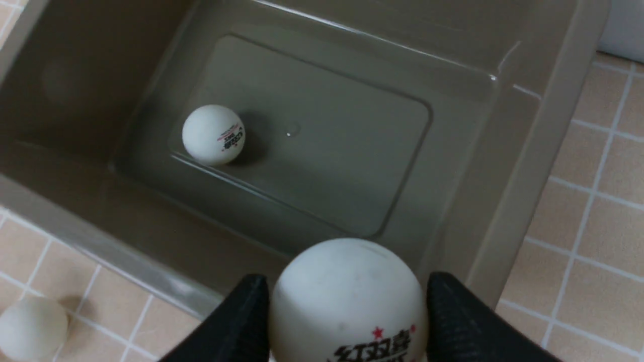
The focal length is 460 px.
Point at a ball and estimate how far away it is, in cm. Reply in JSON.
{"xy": [347, 313], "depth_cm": 9.7}
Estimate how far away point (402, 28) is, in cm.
31.0
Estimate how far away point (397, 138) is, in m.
0.30
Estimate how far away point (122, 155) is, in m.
0.34
